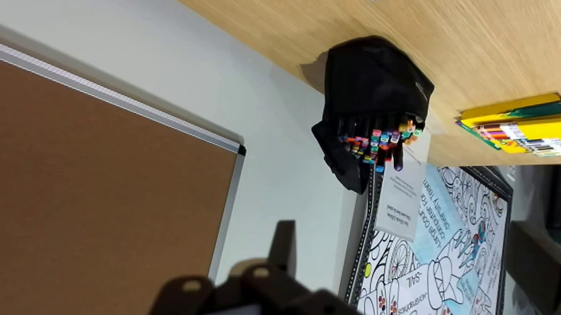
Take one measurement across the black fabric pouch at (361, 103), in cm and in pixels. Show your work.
Physical span ≈ 21.1 cm
Edges: (321, 148), (406, 55)
Apparent span = sqrt((406 - 321)^2 + (148 - 55)^2) = 126 px
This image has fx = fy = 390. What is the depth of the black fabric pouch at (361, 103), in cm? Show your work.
Depth = focal length * physical span / apparent span = 390 * 21.1 / 126 = 65.3 cm
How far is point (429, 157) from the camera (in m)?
1.18
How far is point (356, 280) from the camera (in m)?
1.00
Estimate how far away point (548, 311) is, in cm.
13.2
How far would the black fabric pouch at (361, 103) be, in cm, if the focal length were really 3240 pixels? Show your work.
Depth = focal length * physical span / apparent span = 3240 * 21.1 / 126 = 542.6 cm
